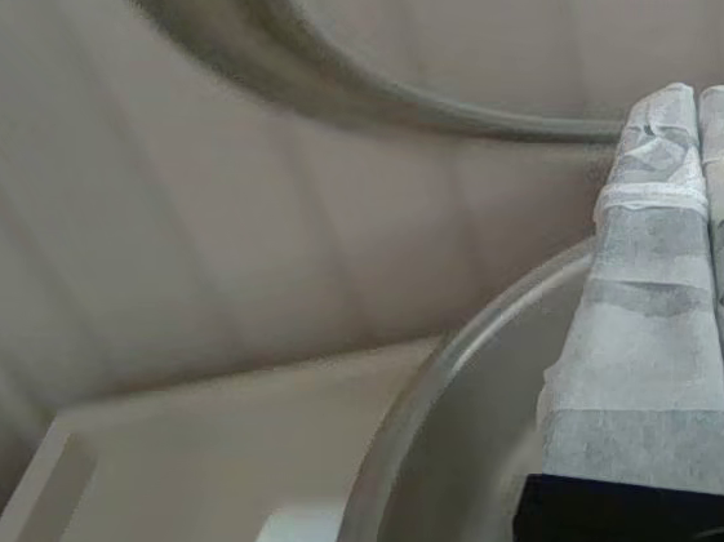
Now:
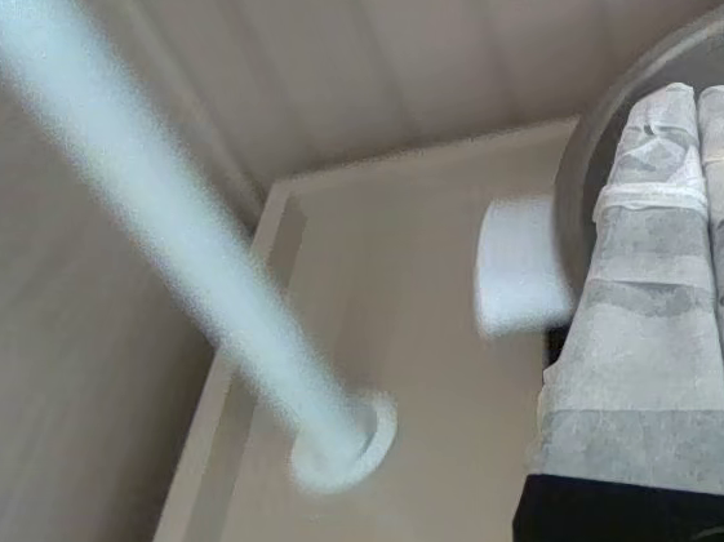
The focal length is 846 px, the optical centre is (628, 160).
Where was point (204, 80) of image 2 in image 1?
out of view
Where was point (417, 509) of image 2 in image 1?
out of view
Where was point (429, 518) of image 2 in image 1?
out of view
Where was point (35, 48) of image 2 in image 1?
out of view
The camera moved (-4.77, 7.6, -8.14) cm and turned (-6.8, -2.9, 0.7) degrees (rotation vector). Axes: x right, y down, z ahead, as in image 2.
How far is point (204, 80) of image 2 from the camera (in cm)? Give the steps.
In image 1: out of view, so can't triangulate
Estimated depth ~ 55.1 cm
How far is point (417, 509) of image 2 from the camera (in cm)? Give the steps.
In image 1: out of view, so can't triangulate
Estimated depth ~ 40.8 cm
